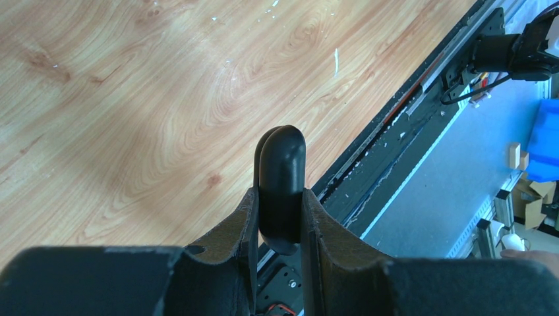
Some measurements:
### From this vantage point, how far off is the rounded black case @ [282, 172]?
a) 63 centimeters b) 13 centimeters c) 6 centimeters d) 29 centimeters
b

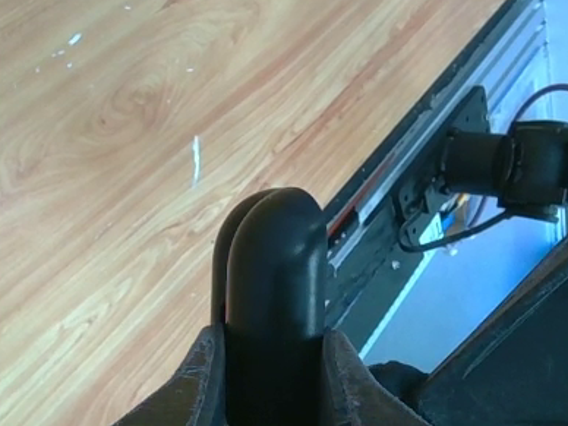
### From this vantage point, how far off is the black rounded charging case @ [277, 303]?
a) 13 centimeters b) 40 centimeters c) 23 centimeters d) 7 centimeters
a

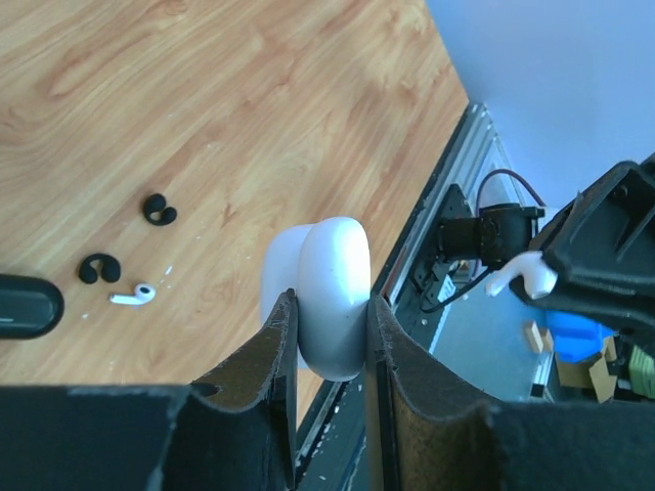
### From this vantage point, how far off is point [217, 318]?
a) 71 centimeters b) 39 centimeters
b

